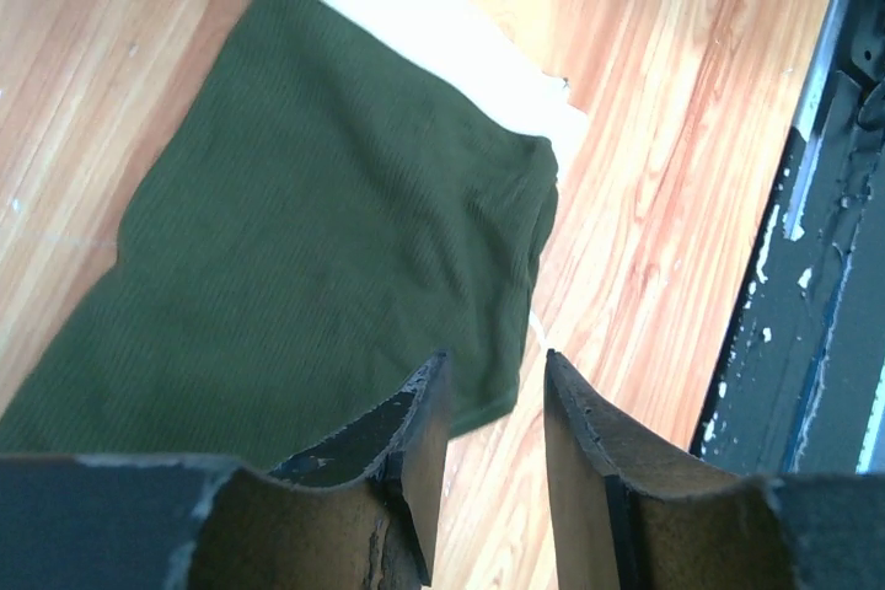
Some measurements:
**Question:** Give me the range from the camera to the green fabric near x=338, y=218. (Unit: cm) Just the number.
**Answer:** 20.0

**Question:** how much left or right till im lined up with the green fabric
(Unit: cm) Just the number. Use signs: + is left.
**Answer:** 6.1

